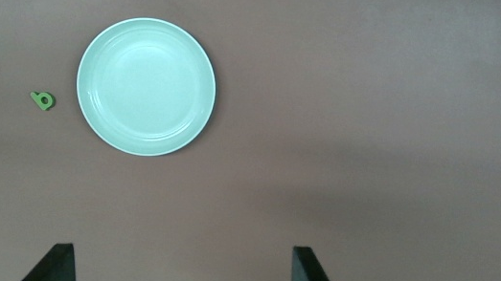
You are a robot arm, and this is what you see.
the plate near x=146, y=79 width, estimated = 19.8 cm
the plate near x=146, y=79 depth from viewpoint = 54.8 cm
